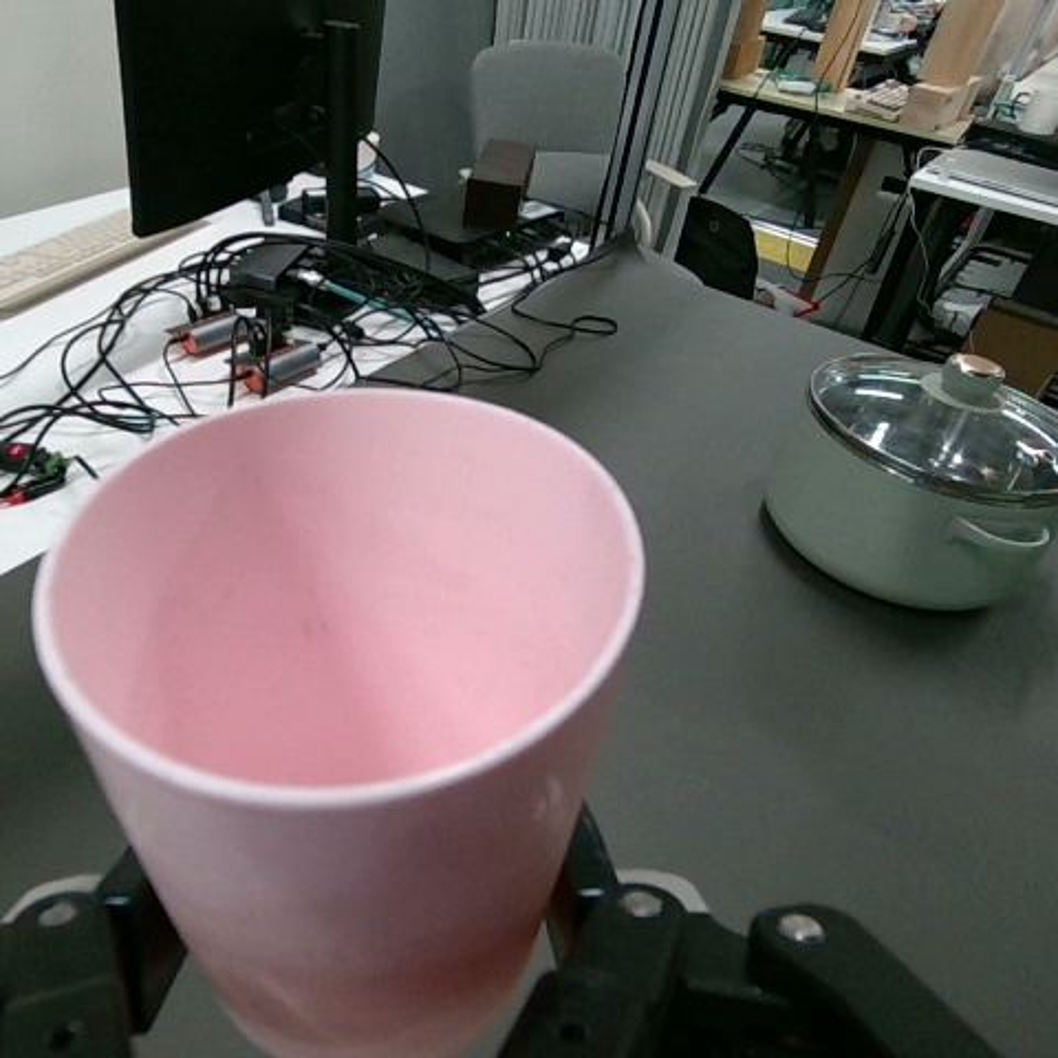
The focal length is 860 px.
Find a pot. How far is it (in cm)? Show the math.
Pixel: (931, 486)
Edges: (853, 586), (993, 364)
Apparent span = sqrt((993 - 853)^2 + (586 - 364)^2) = 262 px
Real span: about 21.8 cm
Depth = focal length * real span / apparent span = 860 * 21.8 / 262 = 71.6 cm
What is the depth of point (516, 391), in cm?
98.8
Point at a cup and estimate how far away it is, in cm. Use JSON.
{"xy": [347, 706], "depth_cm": 16.0}
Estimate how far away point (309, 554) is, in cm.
14.0
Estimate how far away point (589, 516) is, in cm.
11.2
